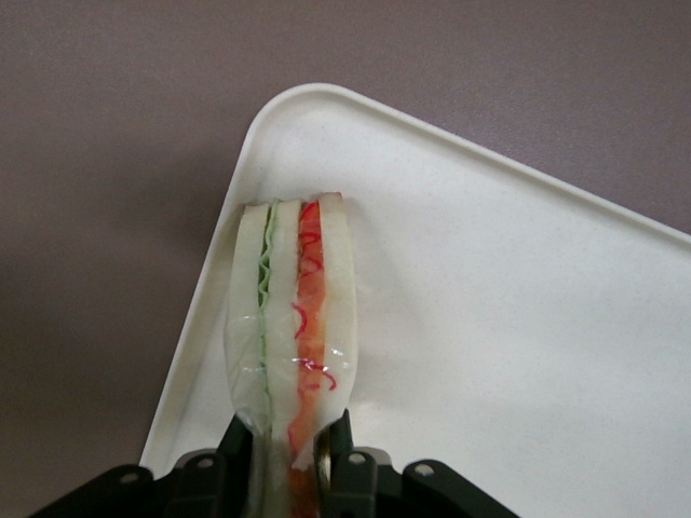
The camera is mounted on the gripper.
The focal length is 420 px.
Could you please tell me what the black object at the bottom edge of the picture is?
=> The robot's gripper jaws.
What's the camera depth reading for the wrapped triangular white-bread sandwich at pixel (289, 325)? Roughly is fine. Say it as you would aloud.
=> one hundred forty-one millimetres
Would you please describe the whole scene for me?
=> A black gripper is holding a sandwich in clear wrapping over a white tray with a raised rim. The sandwich has white bread with green and orange-red layers of filling. The tray rests on a plain brownish-grey surface.
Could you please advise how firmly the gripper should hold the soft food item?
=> Gently, to avoid squashing it.
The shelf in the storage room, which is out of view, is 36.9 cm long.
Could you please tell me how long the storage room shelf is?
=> The storage room shelf is 36.9 cm long.
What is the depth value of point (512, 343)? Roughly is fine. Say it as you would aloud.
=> two hundred fourteen millimetres
